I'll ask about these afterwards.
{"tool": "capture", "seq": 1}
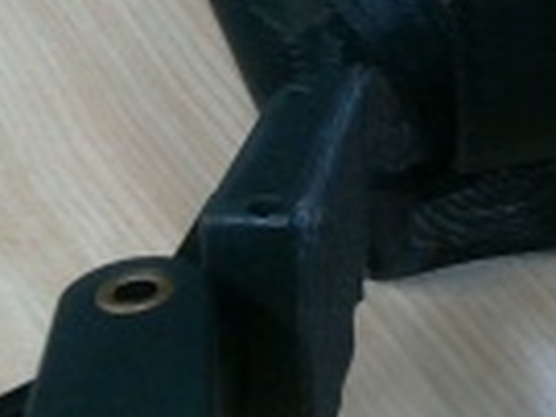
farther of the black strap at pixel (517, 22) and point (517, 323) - Point (517, 323).
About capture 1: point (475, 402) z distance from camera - 15.6 cm.
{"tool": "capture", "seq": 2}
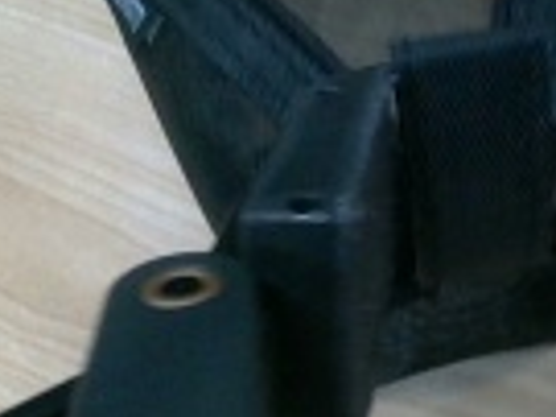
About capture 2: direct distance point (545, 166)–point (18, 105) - 16.0 cm.
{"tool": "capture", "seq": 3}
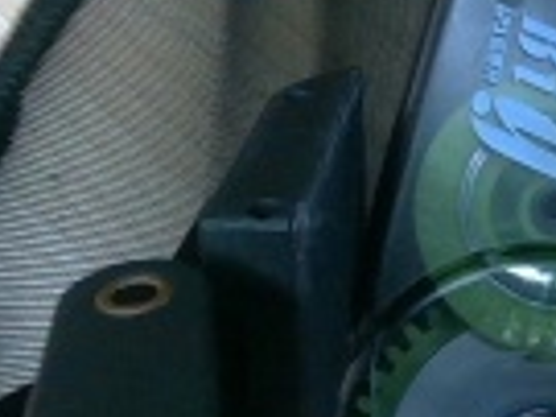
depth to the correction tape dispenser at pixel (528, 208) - 7.9 cm.
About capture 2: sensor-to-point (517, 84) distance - 9.4 cm.
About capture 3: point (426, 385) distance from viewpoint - 7.9 cm.
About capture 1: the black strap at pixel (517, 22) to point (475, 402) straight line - 7.2 cm.
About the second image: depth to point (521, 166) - 10.2 cm.
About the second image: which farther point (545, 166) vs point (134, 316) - Point (545, 166).
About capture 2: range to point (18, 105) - 23.1 cm.
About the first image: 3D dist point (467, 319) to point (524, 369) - 1.4 cm.
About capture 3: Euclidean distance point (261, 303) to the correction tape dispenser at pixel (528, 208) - 2.5 cm.
